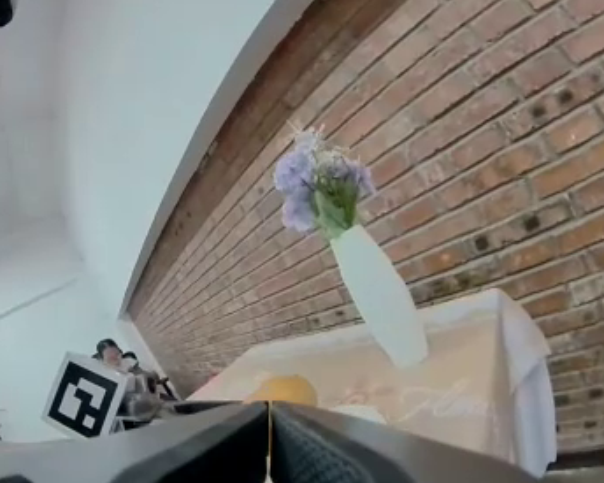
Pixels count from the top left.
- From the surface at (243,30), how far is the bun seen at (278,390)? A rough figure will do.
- 71 centimeters
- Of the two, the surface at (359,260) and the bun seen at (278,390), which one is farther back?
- the surface at (359,260)
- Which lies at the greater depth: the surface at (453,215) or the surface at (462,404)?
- the surface at (453,215)
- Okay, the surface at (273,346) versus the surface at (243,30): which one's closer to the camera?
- the surface at (243,30)
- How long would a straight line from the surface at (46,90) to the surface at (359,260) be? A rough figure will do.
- 270 centimeters
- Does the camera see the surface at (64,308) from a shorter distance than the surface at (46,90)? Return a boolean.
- false
